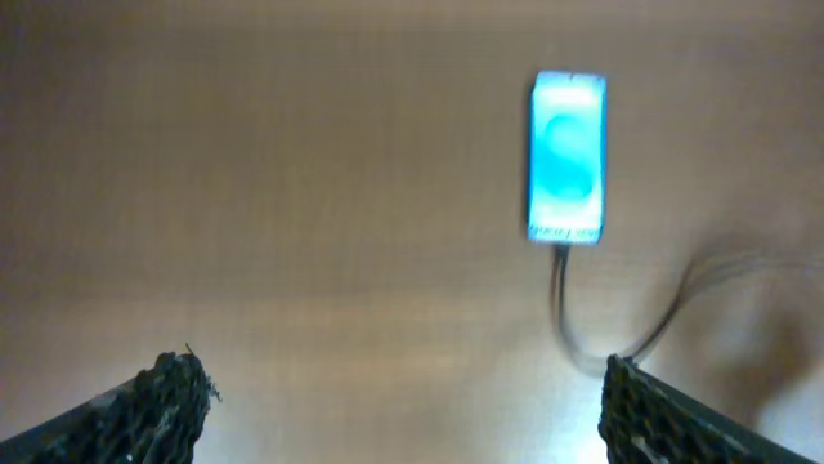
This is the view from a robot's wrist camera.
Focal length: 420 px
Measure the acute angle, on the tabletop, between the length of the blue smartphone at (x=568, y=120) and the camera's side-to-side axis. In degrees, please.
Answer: 87°
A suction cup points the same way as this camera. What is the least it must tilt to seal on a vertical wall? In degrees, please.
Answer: 84°
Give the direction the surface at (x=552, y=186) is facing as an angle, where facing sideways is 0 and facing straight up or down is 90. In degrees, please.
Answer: 87°
